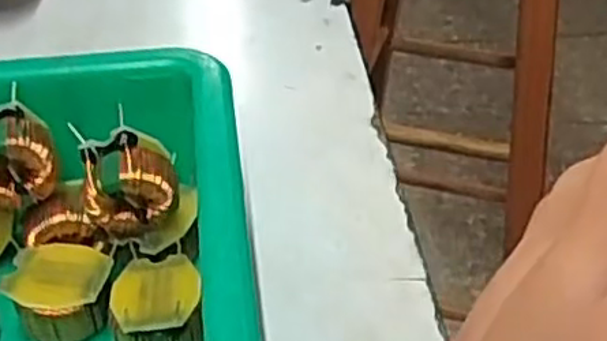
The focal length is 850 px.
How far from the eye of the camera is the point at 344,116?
0.352 m

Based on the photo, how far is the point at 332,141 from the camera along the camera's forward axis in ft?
1.104

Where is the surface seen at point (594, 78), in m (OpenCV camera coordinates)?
(0.606, -0.192, 1.778)

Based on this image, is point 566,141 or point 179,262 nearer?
point 179,262

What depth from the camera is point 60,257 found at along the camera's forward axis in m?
0.255

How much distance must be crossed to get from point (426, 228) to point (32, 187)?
3.759ft

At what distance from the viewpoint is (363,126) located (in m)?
0.347

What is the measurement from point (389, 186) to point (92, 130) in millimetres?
111

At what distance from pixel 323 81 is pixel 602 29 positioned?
1.726 m

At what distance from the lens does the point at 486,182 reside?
1200 mm

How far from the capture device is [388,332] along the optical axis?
0.851ft

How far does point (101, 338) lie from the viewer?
251 millimetres

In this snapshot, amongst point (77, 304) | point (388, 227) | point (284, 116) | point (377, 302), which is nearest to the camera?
point (77, 304)

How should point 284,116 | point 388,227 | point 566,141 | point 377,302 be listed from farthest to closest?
point 566,141
point 284,116
point 388,227
point 377,302

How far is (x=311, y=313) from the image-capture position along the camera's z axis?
267 mm

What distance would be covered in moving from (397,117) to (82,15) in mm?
1255

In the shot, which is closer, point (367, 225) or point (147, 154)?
point (147, 154)

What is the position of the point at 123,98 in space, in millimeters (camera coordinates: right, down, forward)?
(-58, -23, 270)

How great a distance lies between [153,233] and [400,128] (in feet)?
2.224

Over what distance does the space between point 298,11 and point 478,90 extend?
1346 millimetres

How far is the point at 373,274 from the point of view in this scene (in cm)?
27.8

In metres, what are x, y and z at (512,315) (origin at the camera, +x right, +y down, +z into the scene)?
(0.037, 0.026, 0.152)

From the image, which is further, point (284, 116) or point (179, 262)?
point (284, 116)
